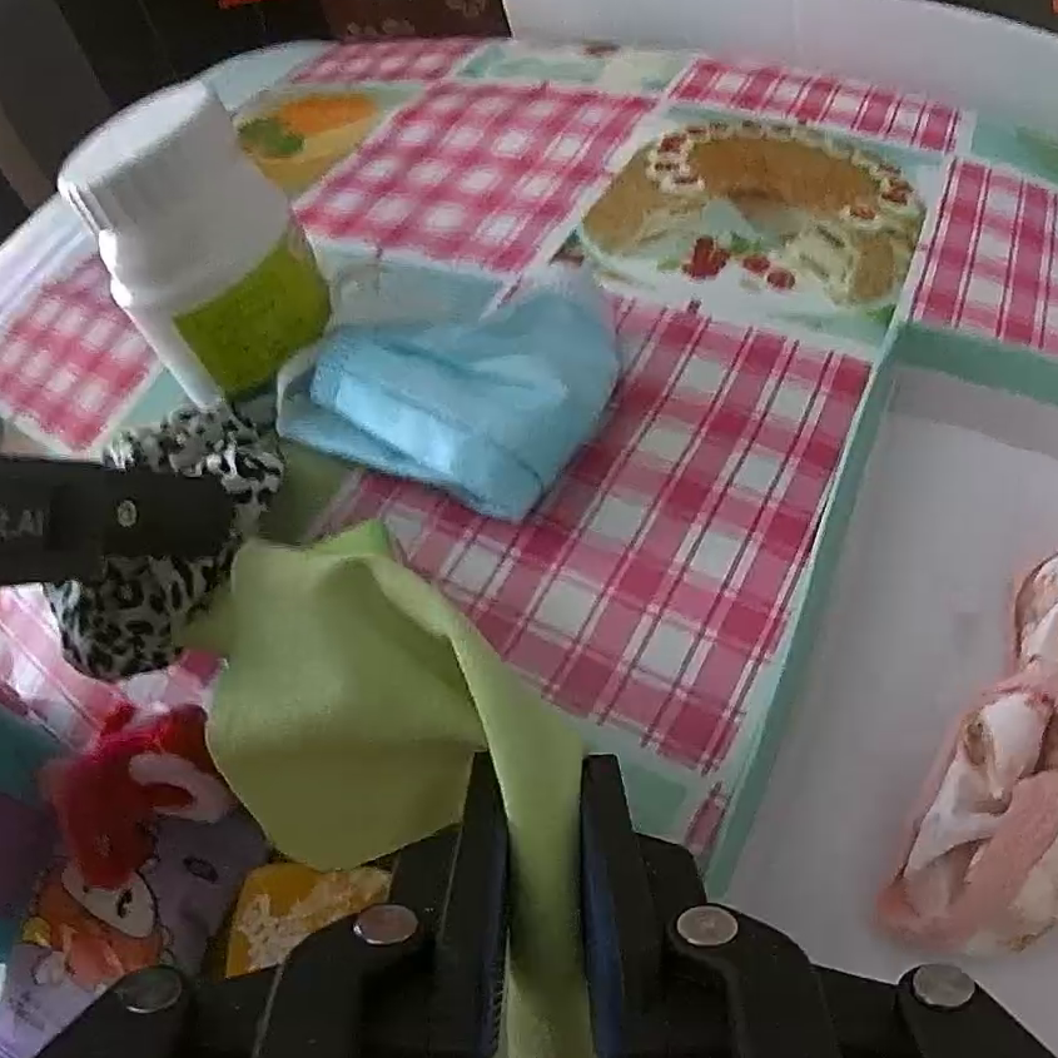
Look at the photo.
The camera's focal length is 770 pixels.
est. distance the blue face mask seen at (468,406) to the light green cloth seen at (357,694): 0.09 m
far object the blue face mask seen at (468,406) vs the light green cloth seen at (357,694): the blue face mask
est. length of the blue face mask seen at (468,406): 0.08 m
